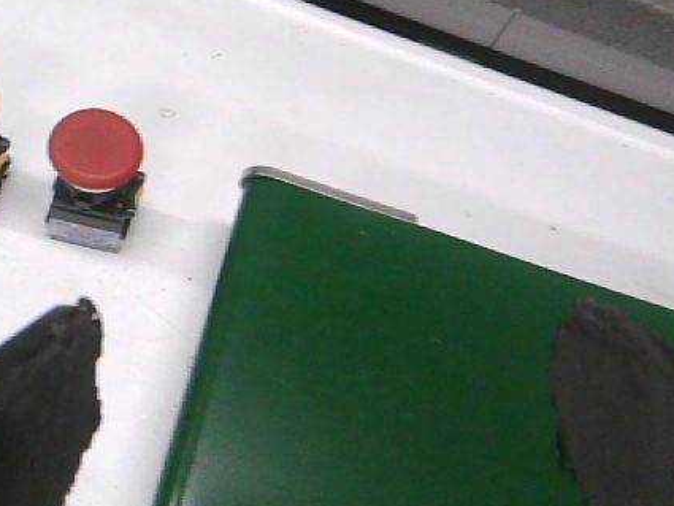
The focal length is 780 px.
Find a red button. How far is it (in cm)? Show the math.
Position in the image: (95, 148)
Edges: (49, 149), (141, 149)
Span in pixels = 141 − 49 = 92 px
True span ≈ 3.6 cm
Distance from the camera = focal length × true span ÷ span in pixels = 780 × 3.6 ÷ 92 = 30.5 cm
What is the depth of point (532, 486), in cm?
31.2
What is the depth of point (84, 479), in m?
0.327
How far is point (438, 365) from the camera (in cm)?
32.6
